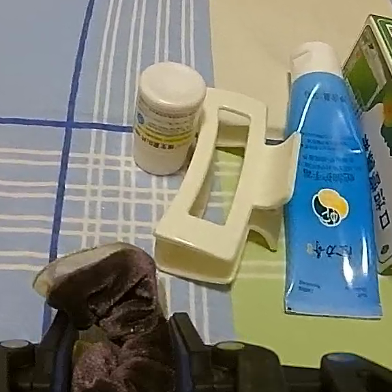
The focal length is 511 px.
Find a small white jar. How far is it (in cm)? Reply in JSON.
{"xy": [169, 119], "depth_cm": 20.1}
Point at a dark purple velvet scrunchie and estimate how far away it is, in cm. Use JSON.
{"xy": [121, 330], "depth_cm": 13.6}
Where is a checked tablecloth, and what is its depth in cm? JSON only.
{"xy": [15, 54], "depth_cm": 26.5}
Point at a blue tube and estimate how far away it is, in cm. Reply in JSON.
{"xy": [331, 194], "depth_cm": 21.9}
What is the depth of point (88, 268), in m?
0.14
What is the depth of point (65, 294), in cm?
13.9
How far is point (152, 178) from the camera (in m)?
0.23
